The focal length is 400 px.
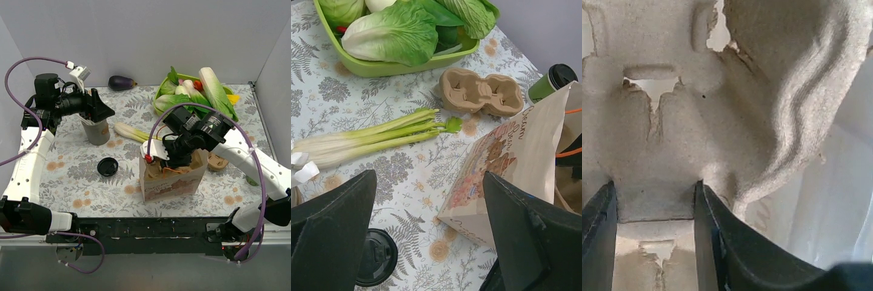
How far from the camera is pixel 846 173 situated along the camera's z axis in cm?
15.4

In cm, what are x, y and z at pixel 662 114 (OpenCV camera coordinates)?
(-2.4, -1.1, 14.4)

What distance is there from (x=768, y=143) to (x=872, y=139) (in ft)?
0.119

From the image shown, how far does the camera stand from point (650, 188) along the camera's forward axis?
143 millimetres

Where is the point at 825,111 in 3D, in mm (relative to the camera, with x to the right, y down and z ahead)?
(28, -10, 122)

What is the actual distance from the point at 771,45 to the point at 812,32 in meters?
0.015

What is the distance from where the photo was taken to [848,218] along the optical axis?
0.529 ft

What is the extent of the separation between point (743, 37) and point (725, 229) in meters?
0.064

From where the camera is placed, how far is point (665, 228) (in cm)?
14.9

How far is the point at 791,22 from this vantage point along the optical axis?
11.2 cm

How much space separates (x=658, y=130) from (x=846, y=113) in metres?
0.066

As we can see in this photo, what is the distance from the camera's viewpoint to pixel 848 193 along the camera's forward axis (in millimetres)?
157

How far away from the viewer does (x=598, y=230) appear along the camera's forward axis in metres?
0.095

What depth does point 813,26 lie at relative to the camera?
0.350 ft

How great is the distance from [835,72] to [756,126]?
33 millimetres

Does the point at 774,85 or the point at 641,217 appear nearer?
the point at 774,85

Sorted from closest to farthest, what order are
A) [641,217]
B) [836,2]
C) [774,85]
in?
[836,2]
[774,85]
[641,217]

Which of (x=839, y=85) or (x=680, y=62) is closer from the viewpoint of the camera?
(x=839, y=85)

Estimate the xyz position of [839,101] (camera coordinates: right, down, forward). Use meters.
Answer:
(0.032, -0.013, 0.121)

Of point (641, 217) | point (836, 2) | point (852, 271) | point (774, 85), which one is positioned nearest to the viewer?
point (852, 271)

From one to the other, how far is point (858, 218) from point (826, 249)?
0.80 inches

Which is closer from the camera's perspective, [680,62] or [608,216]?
[608,216]

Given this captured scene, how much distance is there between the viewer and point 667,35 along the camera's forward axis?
0.434ft
